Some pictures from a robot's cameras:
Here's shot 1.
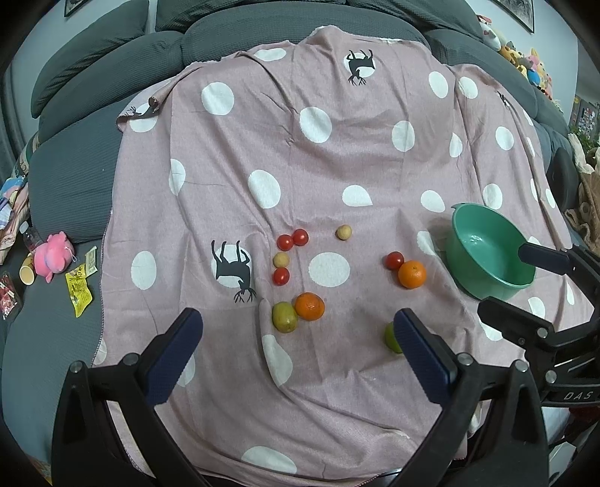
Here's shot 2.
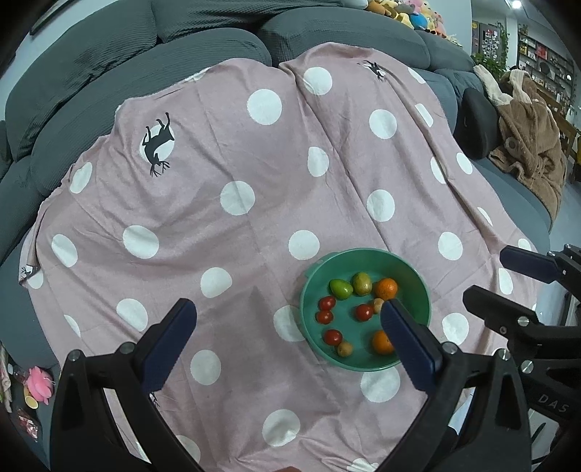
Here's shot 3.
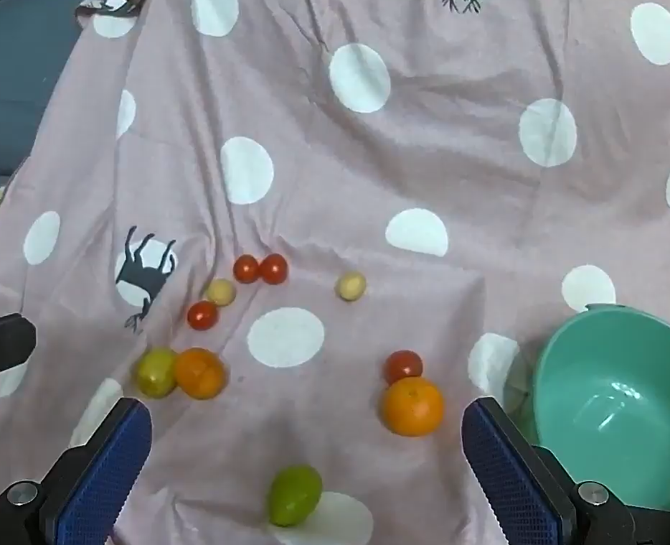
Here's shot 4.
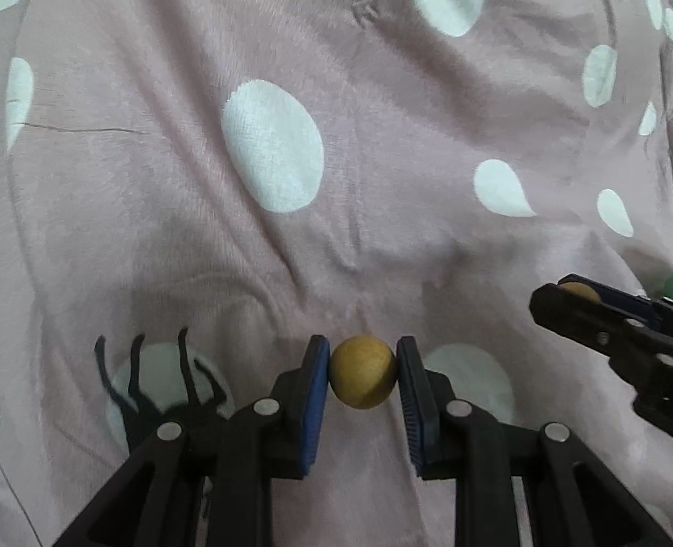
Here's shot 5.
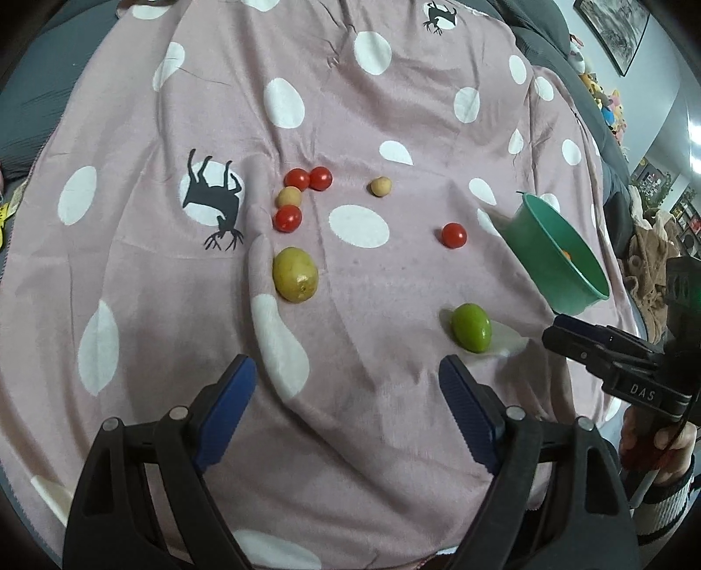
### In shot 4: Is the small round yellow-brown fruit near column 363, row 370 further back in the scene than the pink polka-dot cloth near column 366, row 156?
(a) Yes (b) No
b

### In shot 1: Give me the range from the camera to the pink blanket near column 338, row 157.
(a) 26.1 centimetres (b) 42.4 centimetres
b

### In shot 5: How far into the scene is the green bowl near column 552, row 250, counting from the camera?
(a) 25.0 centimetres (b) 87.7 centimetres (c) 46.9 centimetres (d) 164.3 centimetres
a

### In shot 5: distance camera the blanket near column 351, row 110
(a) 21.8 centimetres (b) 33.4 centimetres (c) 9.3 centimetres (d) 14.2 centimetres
b

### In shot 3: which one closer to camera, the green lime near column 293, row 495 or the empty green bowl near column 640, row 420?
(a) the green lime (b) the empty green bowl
a

